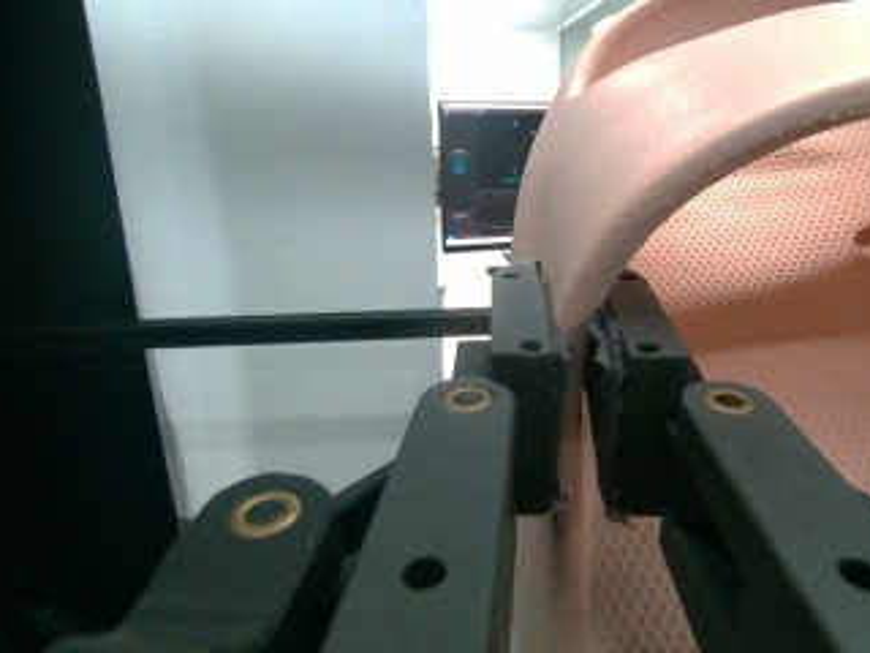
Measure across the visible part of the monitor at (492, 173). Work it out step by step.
Real size ~ 34.2 cm
Edges: (492, 104), (492, 246)
Apparent size = 246 - 104 = 142 px
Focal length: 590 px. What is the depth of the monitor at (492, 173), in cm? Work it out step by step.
Distance = focal length * real size / apparent size = 590 * 34.2 / 142 = 142.1 cm
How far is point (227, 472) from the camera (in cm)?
159.8
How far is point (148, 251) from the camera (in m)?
1.379
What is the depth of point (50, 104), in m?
0.836
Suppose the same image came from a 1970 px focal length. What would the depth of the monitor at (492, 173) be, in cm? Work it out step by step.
Distance = focal length * real size / apparent size = 1970 * 34.2 / 142 = 474.5 cm
